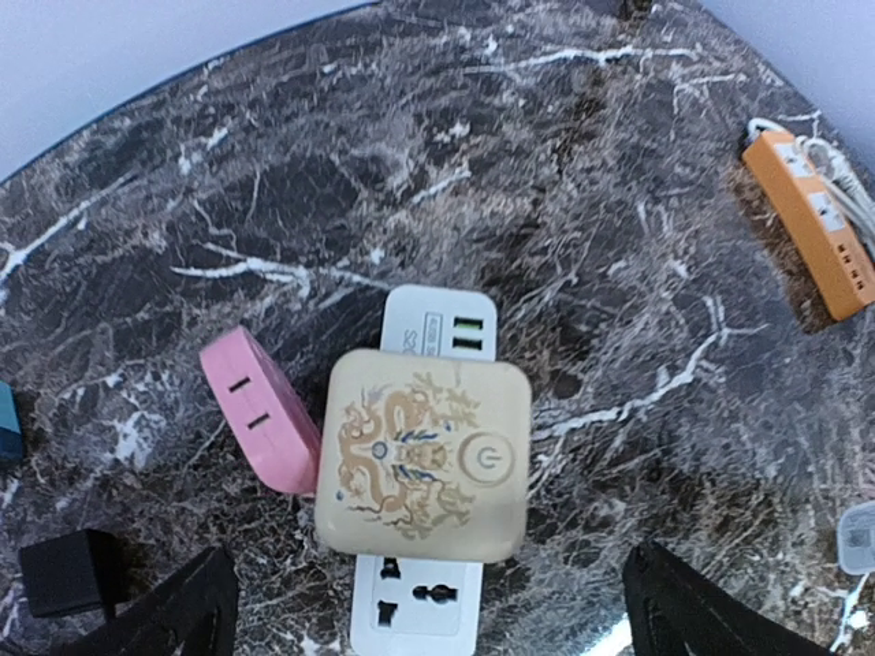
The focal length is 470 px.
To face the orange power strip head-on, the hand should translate 11 inches right and 2 inches up.
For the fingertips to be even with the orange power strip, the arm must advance 8 inches.
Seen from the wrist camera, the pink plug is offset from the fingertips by 2 inches left.
